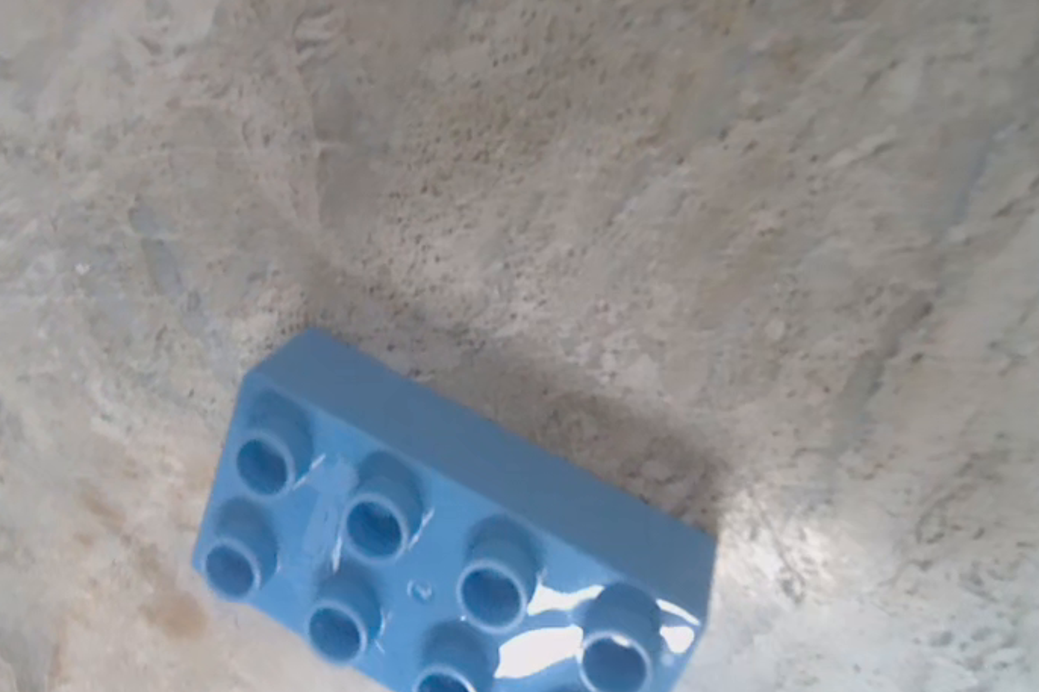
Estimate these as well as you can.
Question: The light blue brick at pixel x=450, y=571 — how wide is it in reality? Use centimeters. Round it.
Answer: It measures about 4 centimeters.

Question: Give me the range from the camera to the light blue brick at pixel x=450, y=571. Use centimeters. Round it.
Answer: I'd estimate 13 centimeters.

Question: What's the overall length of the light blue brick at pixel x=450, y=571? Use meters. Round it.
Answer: around 0.06 meters

